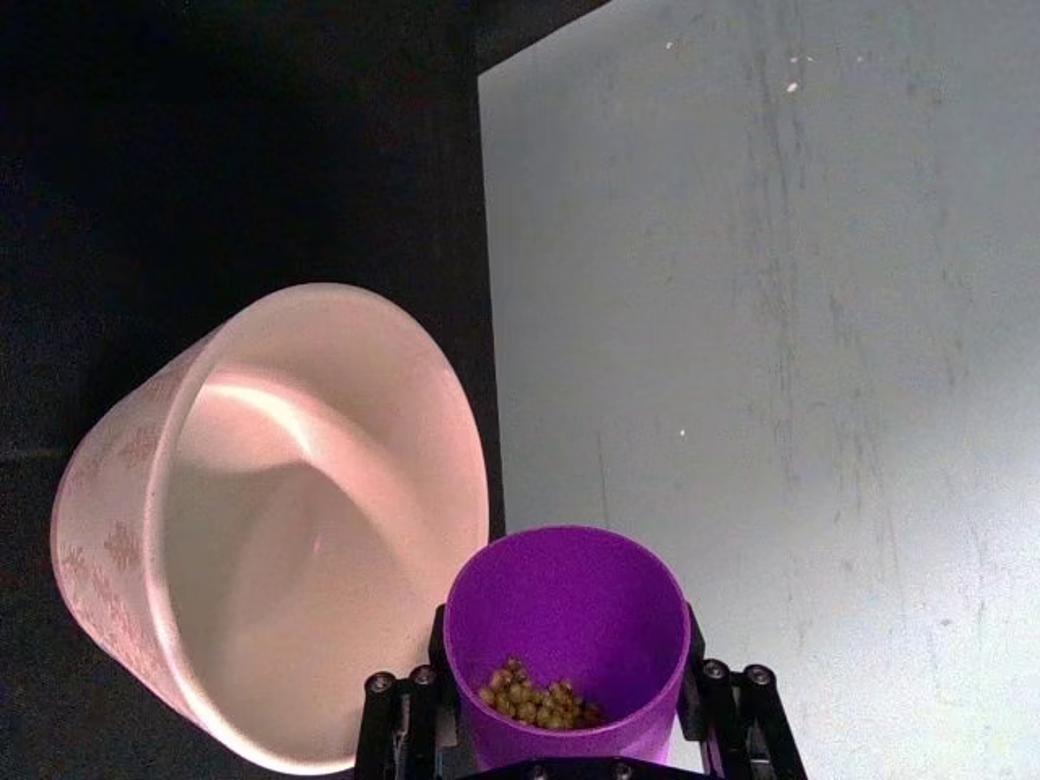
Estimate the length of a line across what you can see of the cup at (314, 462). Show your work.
Actual size ≈ 12.3 cm
Opposite edges: (155, 691), (413, 321)
Apparent size = sqrt((413 - 155)^2 + (691 - 321)^2) = 451 px
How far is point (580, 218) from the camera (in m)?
0.707
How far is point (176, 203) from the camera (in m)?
0.227
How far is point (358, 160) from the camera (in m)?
0.315
